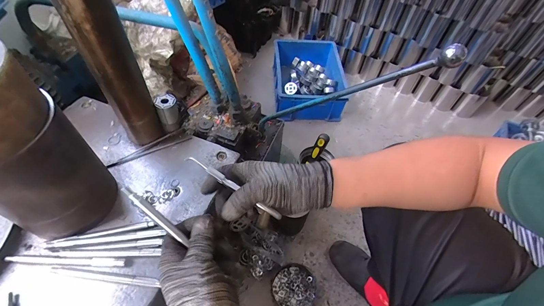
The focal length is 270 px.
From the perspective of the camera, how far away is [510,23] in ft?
3.353

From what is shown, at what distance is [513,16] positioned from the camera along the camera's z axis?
101.6 cm

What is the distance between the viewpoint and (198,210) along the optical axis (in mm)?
446

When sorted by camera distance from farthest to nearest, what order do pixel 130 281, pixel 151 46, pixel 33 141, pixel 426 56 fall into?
1. pixel 426 56
2. pixel 151 46
3. pixel 130 281
4. pixel 33 141

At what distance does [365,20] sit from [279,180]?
1.358 metres

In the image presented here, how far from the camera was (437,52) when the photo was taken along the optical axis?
1.063 metres

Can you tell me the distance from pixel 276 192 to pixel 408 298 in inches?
12.90

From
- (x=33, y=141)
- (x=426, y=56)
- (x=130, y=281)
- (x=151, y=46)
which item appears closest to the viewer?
(x=33, y=141)

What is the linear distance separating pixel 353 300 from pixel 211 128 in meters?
0.623

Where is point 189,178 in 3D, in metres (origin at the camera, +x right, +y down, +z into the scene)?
(-0.147, 0.045, 0.484)

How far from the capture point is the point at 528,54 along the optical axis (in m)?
1.091

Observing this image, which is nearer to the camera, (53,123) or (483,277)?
(53,123)

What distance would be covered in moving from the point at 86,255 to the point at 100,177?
4.42 inches

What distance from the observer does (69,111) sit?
0.551m

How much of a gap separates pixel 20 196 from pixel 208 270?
235 mm

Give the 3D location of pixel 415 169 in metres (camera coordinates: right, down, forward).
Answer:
(0.187, 0.021, 0.356)

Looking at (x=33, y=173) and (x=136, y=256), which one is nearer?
(x=33, y=173)

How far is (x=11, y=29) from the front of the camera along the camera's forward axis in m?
0.638

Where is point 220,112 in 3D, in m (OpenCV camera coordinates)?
(-0.130, -0.101, 0.682)

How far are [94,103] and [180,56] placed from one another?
25.8 centimetres

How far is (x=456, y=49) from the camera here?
336 mm

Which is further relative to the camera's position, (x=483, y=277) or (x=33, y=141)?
(x=483, y=277)

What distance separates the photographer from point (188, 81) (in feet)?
2.562
